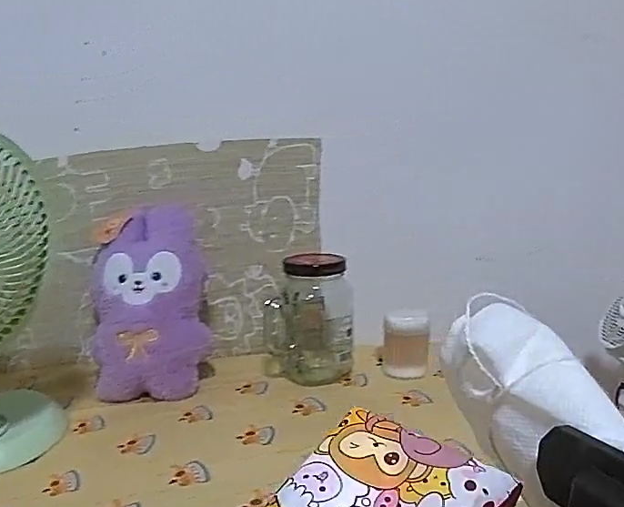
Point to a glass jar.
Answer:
(317, 319)

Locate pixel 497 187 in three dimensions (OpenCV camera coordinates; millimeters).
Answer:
(256, -102, 759)

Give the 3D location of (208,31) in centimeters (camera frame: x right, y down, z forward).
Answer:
(-12.5, -28.0, 64.9)

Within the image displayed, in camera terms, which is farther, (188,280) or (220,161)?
(220,161)

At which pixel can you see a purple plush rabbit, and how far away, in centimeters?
[149, 323], 58.3 centimeters

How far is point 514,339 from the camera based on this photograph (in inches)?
5.57

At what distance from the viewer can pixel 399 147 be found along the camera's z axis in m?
0.723

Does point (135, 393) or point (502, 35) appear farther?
point (502, 35)

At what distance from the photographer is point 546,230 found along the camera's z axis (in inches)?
30.94

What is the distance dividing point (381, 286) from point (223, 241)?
0.218 meters

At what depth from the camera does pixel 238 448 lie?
19.10 inches

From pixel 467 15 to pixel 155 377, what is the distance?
2.012 feet

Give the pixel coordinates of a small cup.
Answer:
(406, 346)

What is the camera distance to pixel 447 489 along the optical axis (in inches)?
4.49

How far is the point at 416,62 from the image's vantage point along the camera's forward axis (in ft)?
2.319

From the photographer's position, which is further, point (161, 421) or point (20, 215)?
point (161, 421)

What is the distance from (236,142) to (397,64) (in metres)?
0.230

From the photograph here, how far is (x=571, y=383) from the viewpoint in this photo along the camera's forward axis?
128 mm

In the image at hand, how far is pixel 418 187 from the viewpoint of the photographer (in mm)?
737

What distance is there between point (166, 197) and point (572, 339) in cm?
64.7
